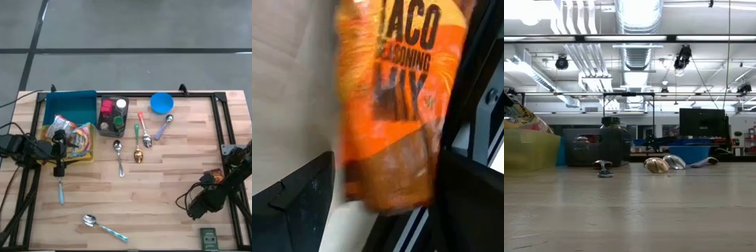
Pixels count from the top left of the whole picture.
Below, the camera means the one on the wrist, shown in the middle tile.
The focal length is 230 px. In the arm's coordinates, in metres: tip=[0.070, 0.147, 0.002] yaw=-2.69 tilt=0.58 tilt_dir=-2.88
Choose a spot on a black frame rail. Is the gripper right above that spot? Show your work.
Black frame rail: at (484, 91)
Spot straight below the gripper: (393, 162)
Offset right in the image ≈ 0.056 m
Offset up in the image ≈ 0.027 m
Image right, in the arm's axes = (cos(yaw), sin(yaw)) = (cos(-2.69), sin(-2.69)) = (-0.900, -0.436)
Image up, in the arm's axes = (-sin(yaw), cos(yaw)) = (0.436, -0.900)
Move = offset right × image right + offset up × image up = 0.056 × (-0.900, -0.436) + 0.027 × (0.436, -0.900) = (-0.039, -0.049) m
New position = tip + move = (0.070, 0.147) + (-0.039, -0.049) = (0.031, 0.098) m
Distance to move = √((-0.039)² + (-0.049)²) = 0.063 m
Lined up (within 0.02 m)? 0.063 ≥ 0.02, so no
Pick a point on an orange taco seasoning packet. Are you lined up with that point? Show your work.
Orange taco seasoning packet: at (393, 105)
Spot straight below the gripper: (393, 162)
Offset right in the image ≈ -0.006 m
Offset up in the image ≈ 0.033 m
Image right, in the arm's axes = (cos(yaw), sin(yaw)) = (cos(-2.69), sin(-2.69)) = (-0.900, -0.436)
Image up, in the arm's axes = (-sin(yaw), cos(yaw)) = (0.436, -0.900)
Move = offset right × image right + offset up × image up = -0.006 × (-0.900, -0.436) + 0.033 × (0.436, -0.900) = (0.020, -0.027) m
New position = tip + move = (0.070, 0.147) + (0.020, -0.027) = (0.090, 0.120) m
Distance to move = √(0.020² + (-0.027)²) = 0.034 m
Lined up (within 0.02 m)? 0.034 ≥ 0.02, so no
